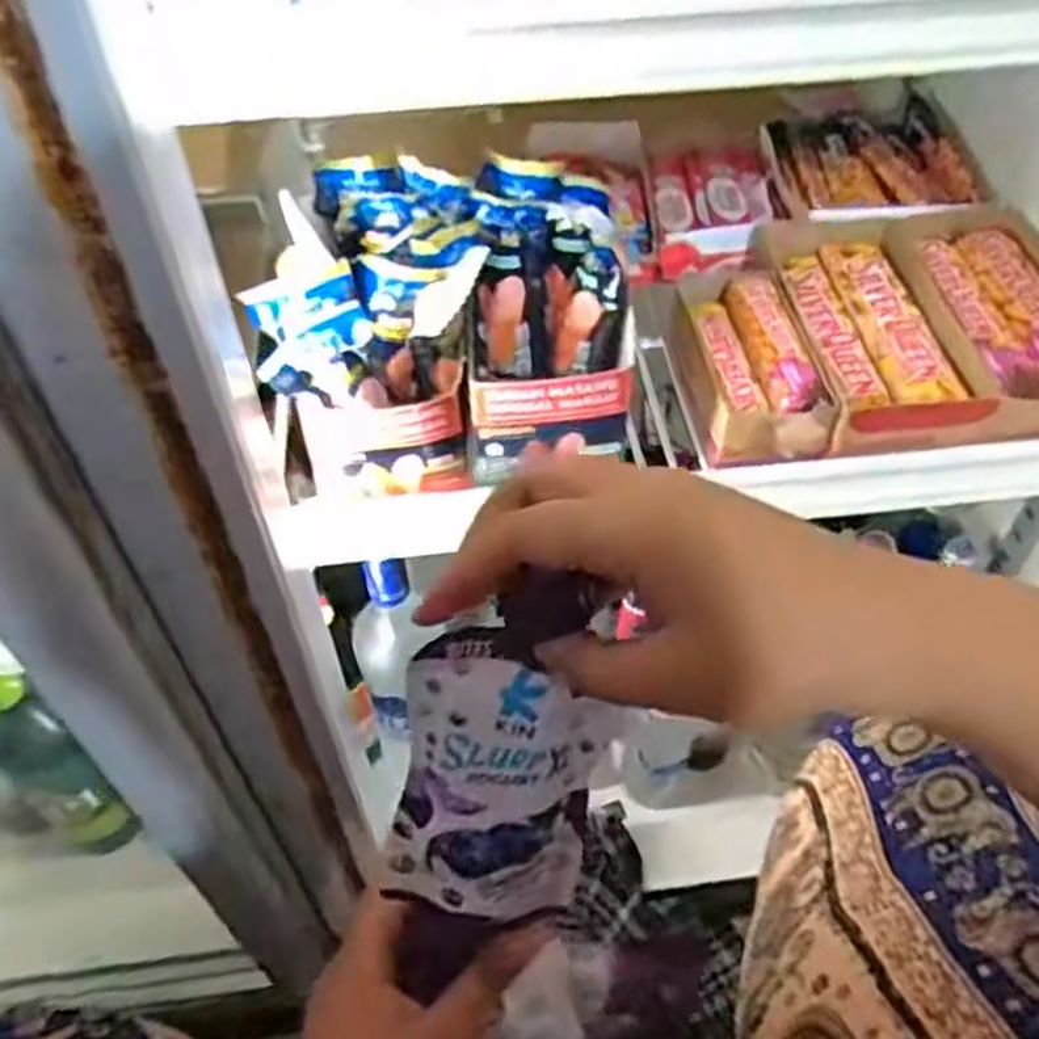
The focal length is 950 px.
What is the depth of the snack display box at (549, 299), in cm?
55.7
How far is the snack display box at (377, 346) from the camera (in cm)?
55.2
